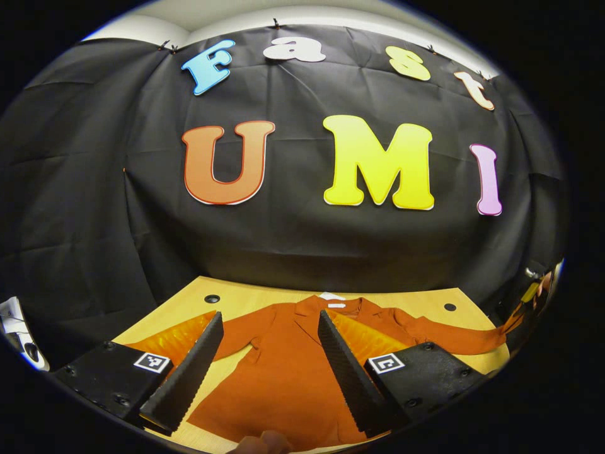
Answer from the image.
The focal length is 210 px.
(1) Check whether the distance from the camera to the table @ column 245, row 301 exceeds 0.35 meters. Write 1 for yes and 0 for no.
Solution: 1
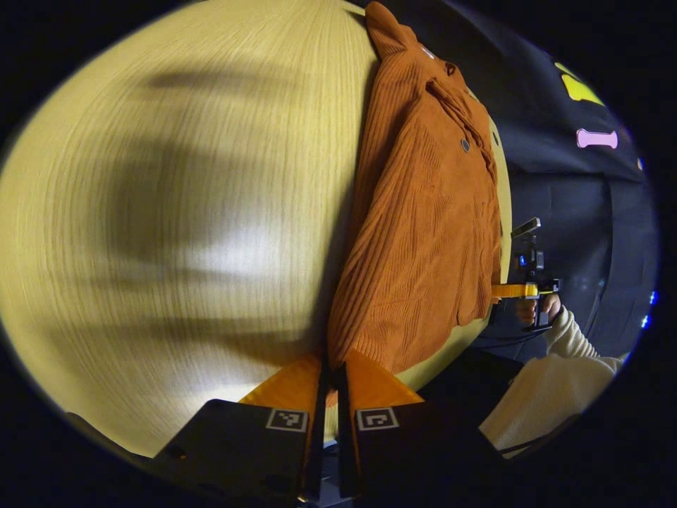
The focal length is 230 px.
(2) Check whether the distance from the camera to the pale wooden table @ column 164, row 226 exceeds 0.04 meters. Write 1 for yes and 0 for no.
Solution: 1
